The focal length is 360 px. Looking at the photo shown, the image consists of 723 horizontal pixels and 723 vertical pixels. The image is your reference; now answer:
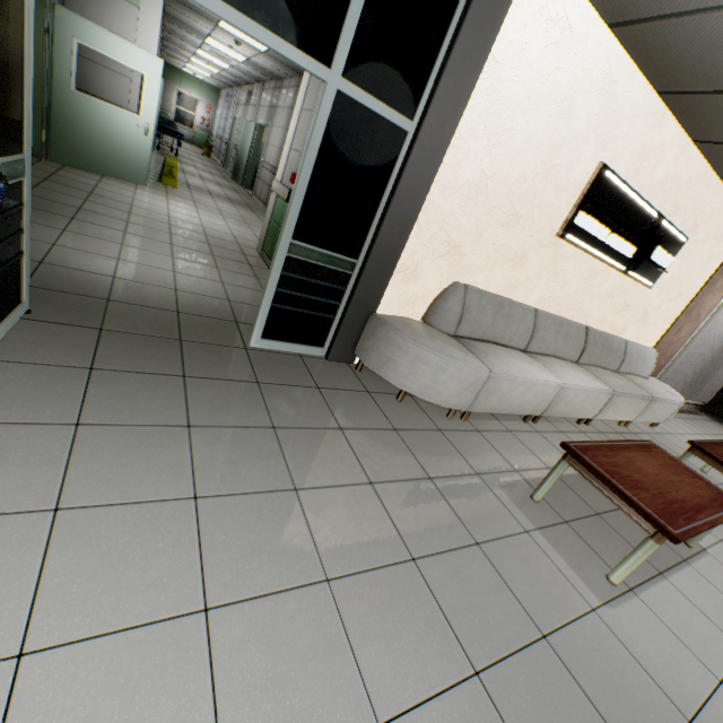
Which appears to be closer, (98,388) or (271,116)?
(98,388)

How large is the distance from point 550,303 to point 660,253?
1708 millimetres

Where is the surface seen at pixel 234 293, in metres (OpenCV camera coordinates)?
(-1.41, -0.76, 4.02)

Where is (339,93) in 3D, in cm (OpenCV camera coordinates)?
(-15, -179, 241)

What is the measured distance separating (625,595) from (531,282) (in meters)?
3.03

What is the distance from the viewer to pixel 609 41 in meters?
2.94

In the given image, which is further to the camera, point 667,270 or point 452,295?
point 667,270

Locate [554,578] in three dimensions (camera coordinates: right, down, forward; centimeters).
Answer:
(113, 128, 212)

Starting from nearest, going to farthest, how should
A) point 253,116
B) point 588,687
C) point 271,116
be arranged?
1. point 588,687
2. point 271,116
3. point 253,116

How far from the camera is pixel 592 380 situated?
172 inches

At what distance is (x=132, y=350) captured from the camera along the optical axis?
8.00 ft

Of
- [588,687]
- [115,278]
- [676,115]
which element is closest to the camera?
[588,687]

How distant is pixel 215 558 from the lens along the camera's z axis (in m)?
1.48

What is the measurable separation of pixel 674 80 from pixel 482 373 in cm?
300

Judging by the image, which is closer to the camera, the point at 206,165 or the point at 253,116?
the point at 253,116

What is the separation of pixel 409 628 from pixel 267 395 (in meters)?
1.63

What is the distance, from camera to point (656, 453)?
3170 millimetres

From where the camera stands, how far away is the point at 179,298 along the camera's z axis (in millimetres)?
3377

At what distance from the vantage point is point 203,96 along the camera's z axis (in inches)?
804

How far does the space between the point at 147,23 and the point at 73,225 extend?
448cm

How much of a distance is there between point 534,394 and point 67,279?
4.31 meters

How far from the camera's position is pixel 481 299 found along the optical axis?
365cm

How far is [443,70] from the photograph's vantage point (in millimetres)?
2521
